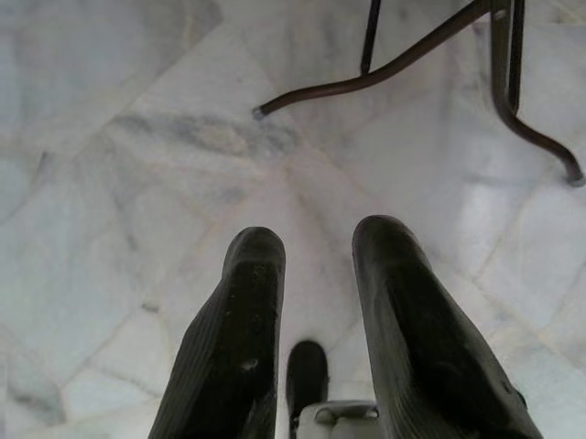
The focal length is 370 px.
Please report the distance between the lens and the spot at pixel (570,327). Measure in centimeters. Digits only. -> 64
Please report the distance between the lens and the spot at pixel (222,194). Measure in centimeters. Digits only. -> 70
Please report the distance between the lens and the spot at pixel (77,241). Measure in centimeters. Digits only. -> 69
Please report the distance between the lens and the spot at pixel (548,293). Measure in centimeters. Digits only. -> 65
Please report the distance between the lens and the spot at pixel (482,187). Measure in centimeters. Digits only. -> 69
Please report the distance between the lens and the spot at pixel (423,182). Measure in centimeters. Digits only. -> 70
